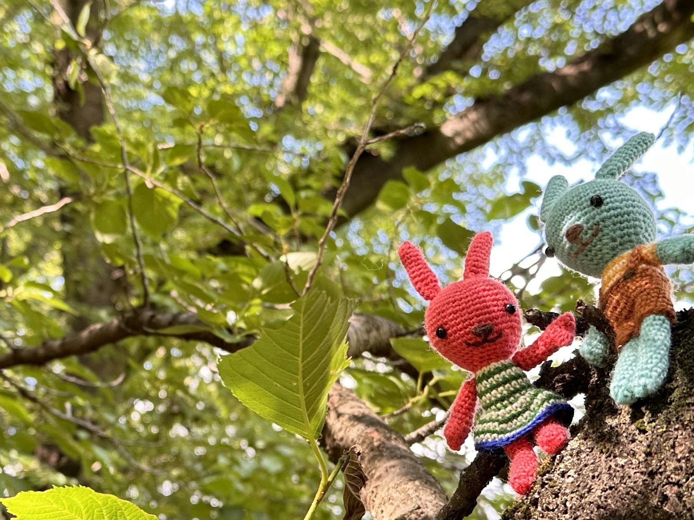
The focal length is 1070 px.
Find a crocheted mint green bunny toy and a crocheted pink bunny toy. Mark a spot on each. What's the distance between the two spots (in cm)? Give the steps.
Crocheted mint green bunny toy: pixel (623, 267), depth: about 52.3 cm
Crocheted pink bunny toy: pixel (491, 361), depth: about 57.3 cm
Difference across the image: about 7.1 cm
Depth difference = 57.3 - 52.3 = 5.0 cm
Total distance = sqrt(difference across the image^2 + depth difference^2) = sqrt(7.1^2 + 5.0^2) = 8.7 cm
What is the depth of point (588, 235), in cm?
59.0
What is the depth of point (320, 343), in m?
0.438
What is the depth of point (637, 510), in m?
0.425
